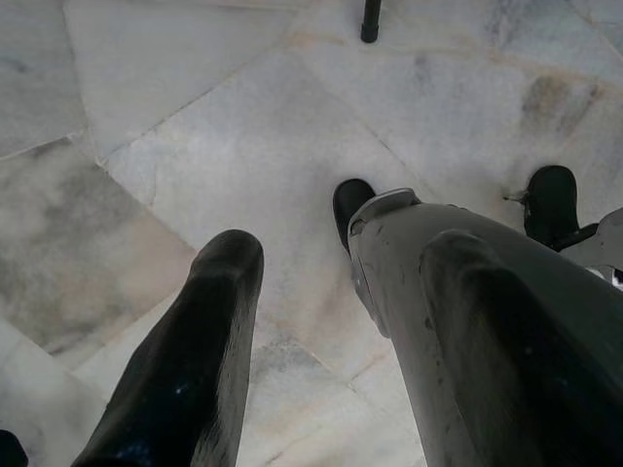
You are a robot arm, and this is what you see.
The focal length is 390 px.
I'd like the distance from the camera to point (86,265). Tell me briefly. Depth: 60.5 centimeters.
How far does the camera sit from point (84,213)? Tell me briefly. Close to 59.0 centimeters.
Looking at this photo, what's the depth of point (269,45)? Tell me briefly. Maybe 54.1 centimeters.
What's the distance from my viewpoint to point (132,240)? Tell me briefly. Maybe 59.5 centimeters.
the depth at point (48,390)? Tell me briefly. 65.2 centimeters, roughly.
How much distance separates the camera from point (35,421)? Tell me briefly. Looks like 66.6 centimeters.
